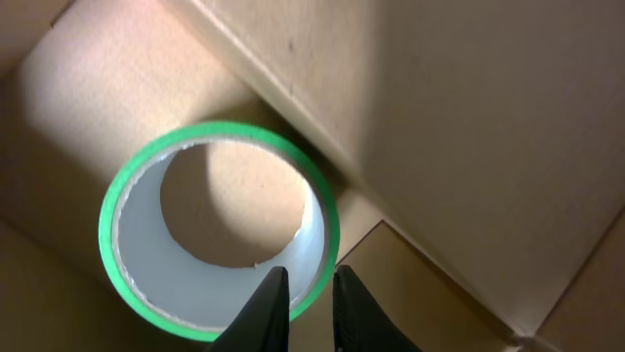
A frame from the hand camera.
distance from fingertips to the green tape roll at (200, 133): 6.3 centimetres
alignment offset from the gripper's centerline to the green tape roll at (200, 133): left 3.8 centimetres, up 3.9 centimetres
